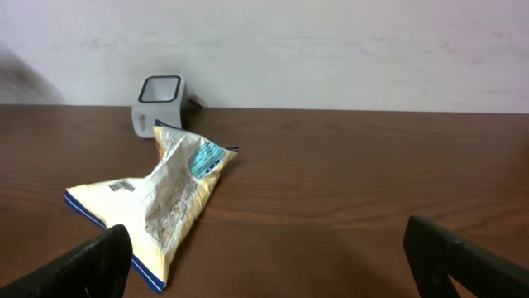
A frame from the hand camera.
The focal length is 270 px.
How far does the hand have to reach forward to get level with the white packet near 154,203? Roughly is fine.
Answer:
17 centimeters
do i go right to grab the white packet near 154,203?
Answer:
no
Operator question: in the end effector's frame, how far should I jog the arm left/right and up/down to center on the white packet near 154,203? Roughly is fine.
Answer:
left: 12 centimeters, down: 10 centimeters
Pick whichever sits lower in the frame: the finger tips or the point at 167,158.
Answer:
the finger tips
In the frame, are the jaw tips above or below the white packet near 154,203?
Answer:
below
